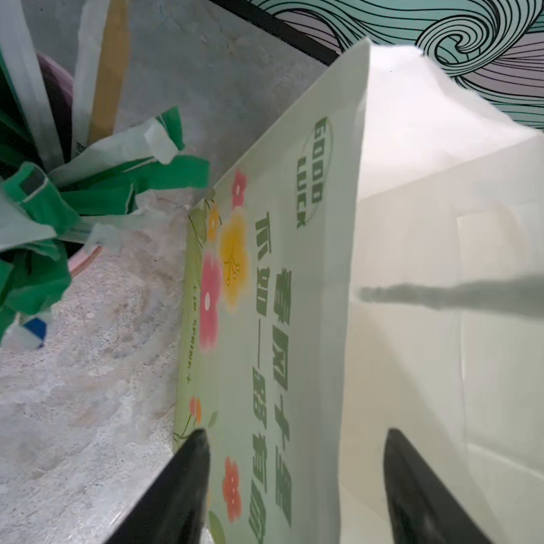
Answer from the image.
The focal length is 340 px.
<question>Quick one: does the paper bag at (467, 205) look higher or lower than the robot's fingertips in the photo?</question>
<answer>higher</answer>
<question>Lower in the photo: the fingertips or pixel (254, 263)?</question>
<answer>the fingertips</answer>
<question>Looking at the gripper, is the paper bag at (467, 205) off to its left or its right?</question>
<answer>right</answer>
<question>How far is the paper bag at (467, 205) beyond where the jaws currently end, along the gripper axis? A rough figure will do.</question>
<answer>about 11 cm</answer>
